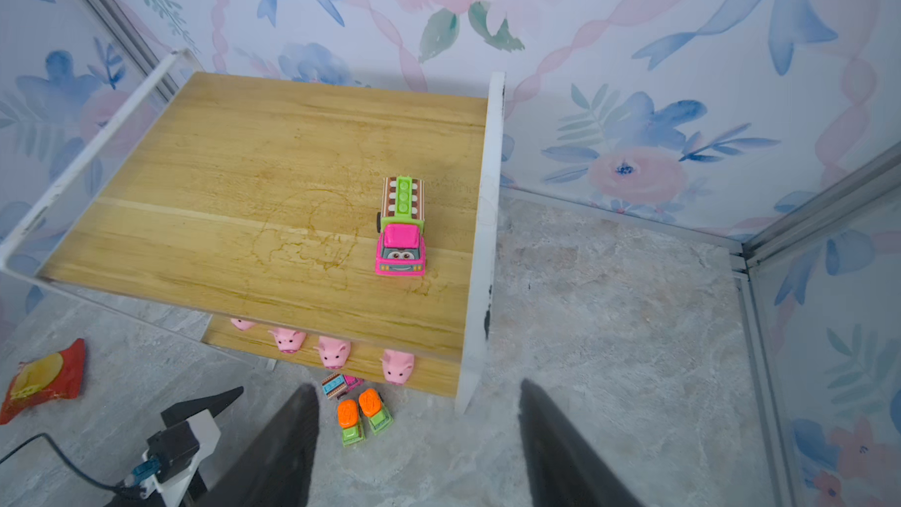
Input: How far does the arm still need to advance before the fingertips are even with the pig at 336,353, in centimeters?
Output: 17.2
Input: How far is the pink truck at 402,253 laterally from where the fingertips are, in centimeters? Count right as positive.
Output: -0.7
Input: How far laterally do the gripper fingers have to travel to be aligned with the pig at 336,353, in centimeters? Use signs: + is right.
Output: -7.7
Input: Compute the distance along the gripper's forward axis from the finger tips to the pink truck at 402,253. Give it in centimeters.
Output: 9.6
